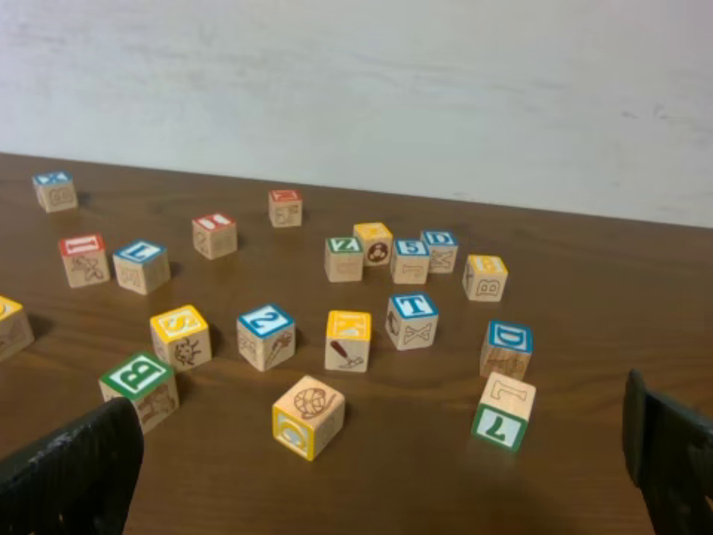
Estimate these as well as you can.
- Of the two, the surface at (459,326) and the surface at (331,207), which is closest to the camera?
A) the surface at (459,326) B) the surface at (331,207)
- A
- Given the surface at (232,454) and the surface at (72,34), return the one farther from the camera.
A) the surface at (72,34) B) the surface at (232,454)
- A
- please estimate depth for the surface at (675,510)
A) 8.1cm B) 3.8cm
- A
- The surface at (691,461) and the surface at (72,34): distance?
A) 33.3cm B) 66.7cm C) 16.6cm D) 133.9cm
- B
- Range to the surface at (609,465)?
A) 20.6cm B) 29.0cm
- B
- Are the camera and the surface at (691,461) separated by more than 3cm?
A) Yes B) No
- A
